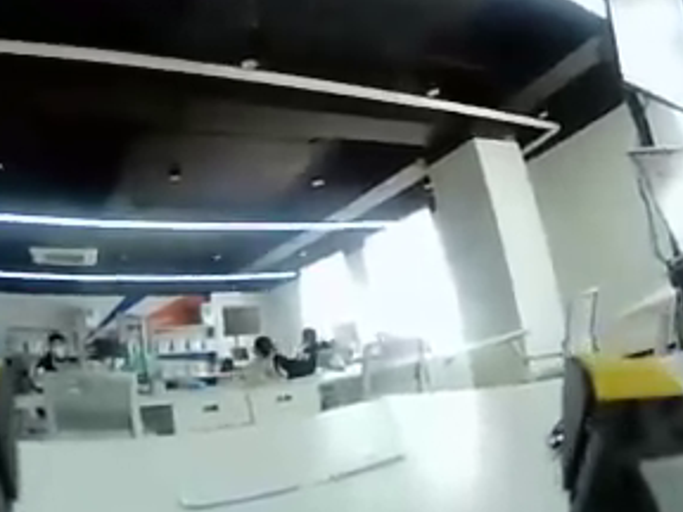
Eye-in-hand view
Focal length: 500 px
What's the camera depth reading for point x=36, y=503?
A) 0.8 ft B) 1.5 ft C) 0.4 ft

B) 1.5 ft

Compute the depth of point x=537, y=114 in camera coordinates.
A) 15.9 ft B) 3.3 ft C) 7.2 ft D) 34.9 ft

A) 15.9 ft

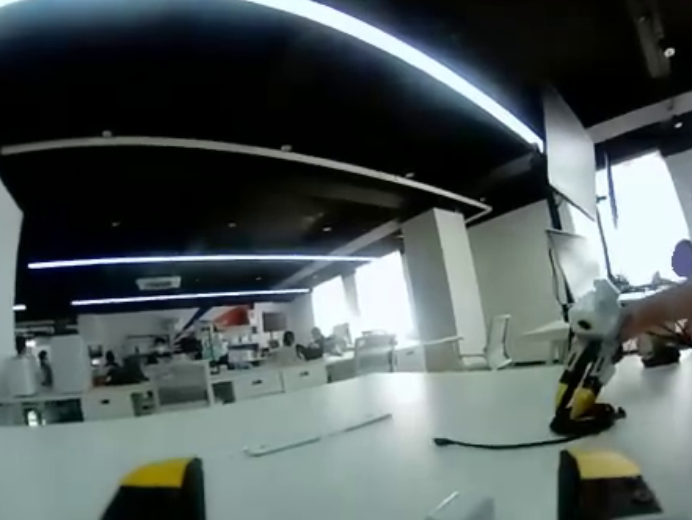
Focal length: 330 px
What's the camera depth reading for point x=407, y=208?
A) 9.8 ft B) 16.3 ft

B) 16.3 ft

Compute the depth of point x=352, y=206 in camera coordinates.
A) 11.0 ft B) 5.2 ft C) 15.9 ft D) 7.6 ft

C) 15.9 ft

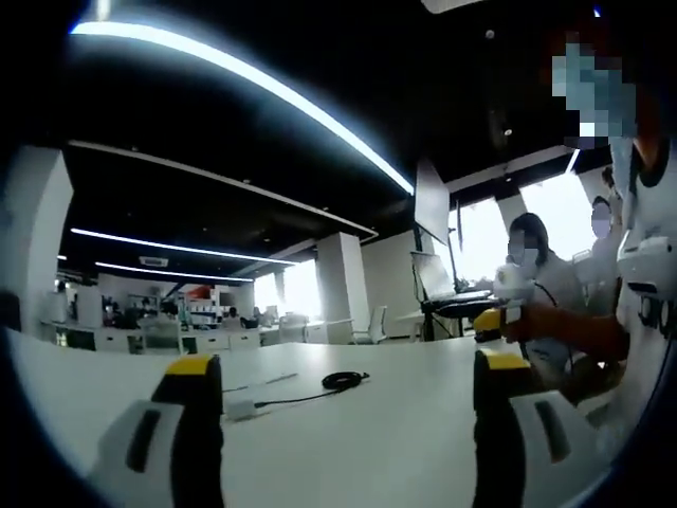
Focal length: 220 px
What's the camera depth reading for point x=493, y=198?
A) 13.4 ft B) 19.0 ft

A) 13.4 ft

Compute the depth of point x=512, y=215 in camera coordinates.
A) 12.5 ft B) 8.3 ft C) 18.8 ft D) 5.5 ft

A) 12.5 ft

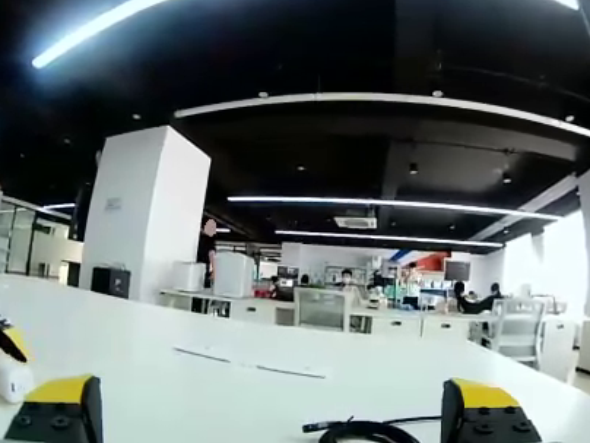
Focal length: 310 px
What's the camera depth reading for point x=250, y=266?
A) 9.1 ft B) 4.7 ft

A) 9.1 ft

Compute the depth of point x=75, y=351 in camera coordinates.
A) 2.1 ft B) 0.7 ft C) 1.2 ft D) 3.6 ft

C) 1.2 ft

